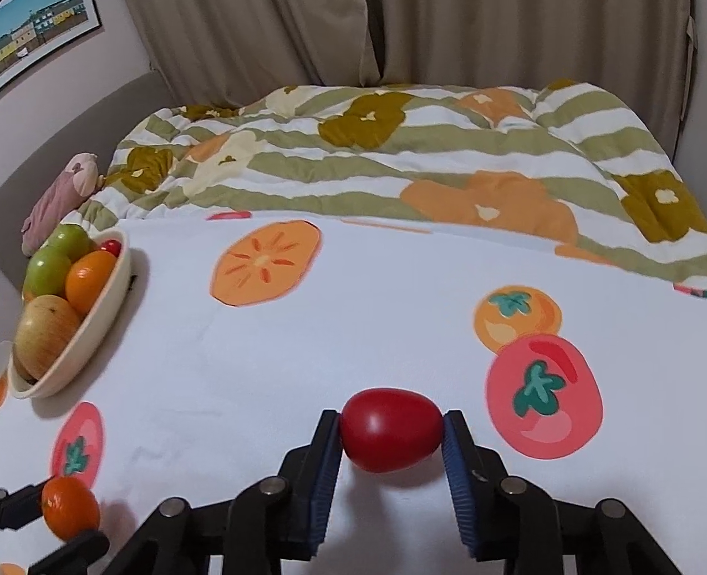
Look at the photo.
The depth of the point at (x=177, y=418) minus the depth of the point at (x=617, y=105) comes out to -0.386 m.
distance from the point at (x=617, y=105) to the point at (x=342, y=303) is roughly 0.861 m
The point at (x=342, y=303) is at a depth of 0.192 m.
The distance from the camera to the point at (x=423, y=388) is 0.148 m.
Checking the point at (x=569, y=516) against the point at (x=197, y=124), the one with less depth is the point at (x=569, y=516).
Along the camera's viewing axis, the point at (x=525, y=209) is 0.463 m out.
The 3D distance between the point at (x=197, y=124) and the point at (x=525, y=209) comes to 1.226 m.
